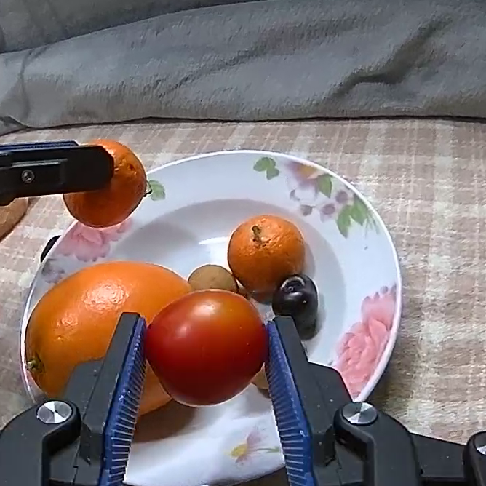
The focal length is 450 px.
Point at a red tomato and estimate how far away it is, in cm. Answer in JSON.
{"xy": [207, 340], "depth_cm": 11.0}
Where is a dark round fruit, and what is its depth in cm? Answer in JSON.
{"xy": [297, 298], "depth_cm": 18.3}
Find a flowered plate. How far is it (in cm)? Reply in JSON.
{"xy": [199, 196], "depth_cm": 25.1}
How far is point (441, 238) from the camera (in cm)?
21.1
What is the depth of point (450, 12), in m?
0.240
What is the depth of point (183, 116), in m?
0.346
